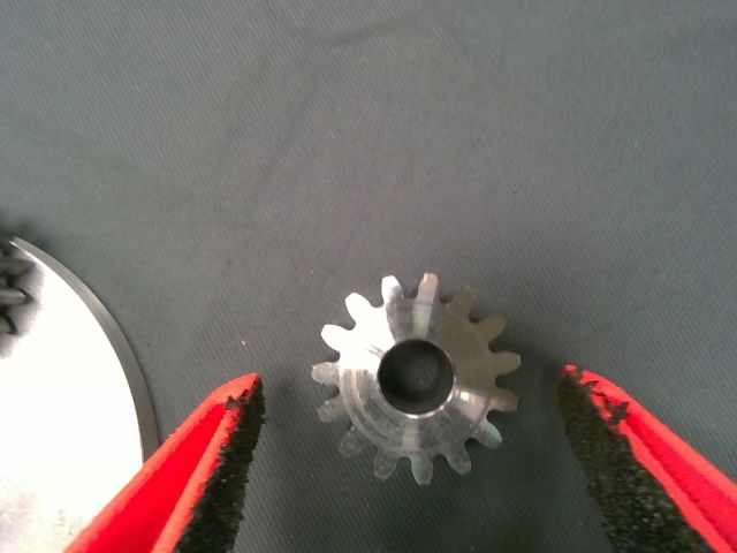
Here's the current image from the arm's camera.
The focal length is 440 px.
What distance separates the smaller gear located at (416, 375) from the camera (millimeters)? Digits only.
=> 105
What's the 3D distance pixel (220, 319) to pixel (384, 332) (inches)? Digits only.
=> 1.7
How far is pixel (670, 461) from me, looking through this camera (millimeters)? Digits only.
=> 65
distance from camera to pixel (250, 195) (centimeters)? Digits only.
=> 11.4
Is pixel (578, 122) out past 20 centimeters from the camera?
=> No.
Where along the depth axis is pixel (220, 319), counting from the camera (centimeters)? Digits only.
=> 11.2
